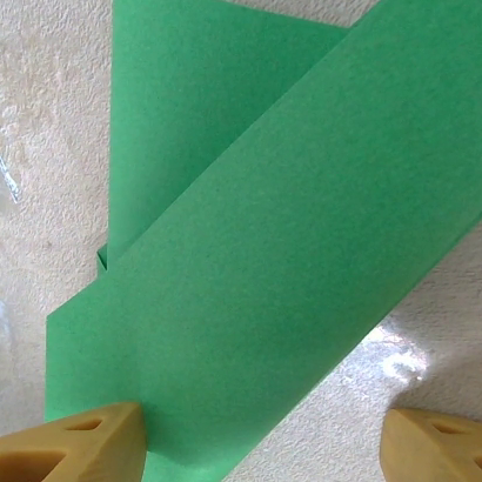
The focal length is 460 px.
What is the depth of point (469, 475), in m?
0.064
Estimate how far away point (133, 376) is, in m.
0.094
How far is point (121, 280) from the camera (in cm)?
8.9
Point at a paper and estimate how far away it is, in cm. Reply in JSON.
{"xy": [266, 261], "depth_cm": 7.8}
